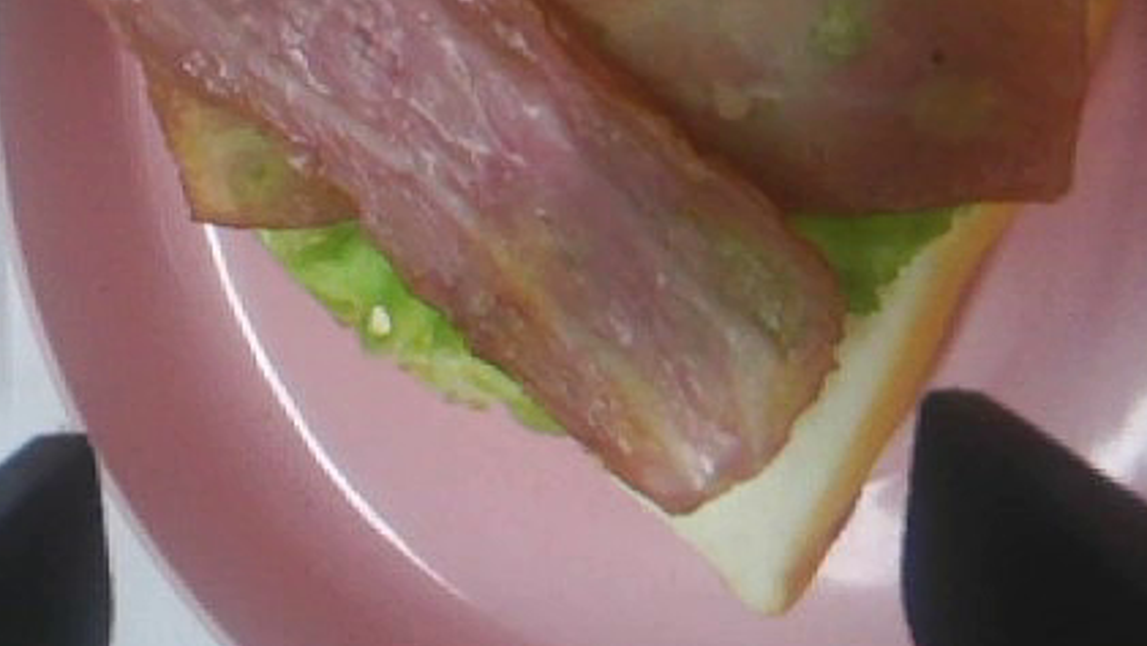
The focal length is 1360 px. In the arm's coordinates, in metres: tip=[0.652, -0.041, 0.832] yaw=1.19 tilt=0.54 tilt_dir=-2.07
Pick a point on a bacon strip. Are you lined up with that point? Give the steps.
Bacon strip: at (627, 276)
Where the gripper would land: (698, 301)
Gap right in the image ≈ -0.009 m
Gap up in the image ≈ 0.001 m
Image right, in the arm's axes = (cos(yaw), sin(yaw)) = (cos(1.19), sin(1.19)) = (0.372, 0.928)
Image up, in the arm's axes = (-sin(yaw), cos(yaw)) = (-0.928, 0.372)
Move = gap right × image right + gap up × image up = -0.009 × (0.372, 0.928) + 0.001 × (-0.928, 0.372) = (-0.004, -0.008) m
Target = tip + move = (0.652, -0.041) + (-0.004, -0.008) = (0.648, -0.049) m
Distance to move = √((-0.004)² + (-0.008)²) = 0.009 m
Lined up (within 0.02 m)? 0.009 < 0.02, so yes
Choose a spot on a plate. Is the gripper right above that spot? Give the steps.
Plate: at (434, 576)
Where the gripper would land: (698, 301)
Gap right in the image ≈ -0.050 m
Gap up in the image ≈ -0.071 m
Image right, in the arm's axes = (cos(yaw), sin(yaw)) = (cos(1.19), sin(1.19)) = (0.372, 0.928)
Image up, in the arm's axes = (-sin(yaw), cos(yaw)) = (-0.928, 0.372)
Move = gap right × image right + gap up × image up = -0.050 × (0.372, 0.928) + (-0.071) × (-0.928, 0.372) = (0.047, -0.073) m
Target = tip + move = (0.652, -0.041) + (0.047, -0.073) = (0.699, -0.114) m
Distance to move = √(0.047² + (-0.073)²) = 0.087 m
Lined up (within 0.02 m)? 0.087 ≥ 0.02, so no
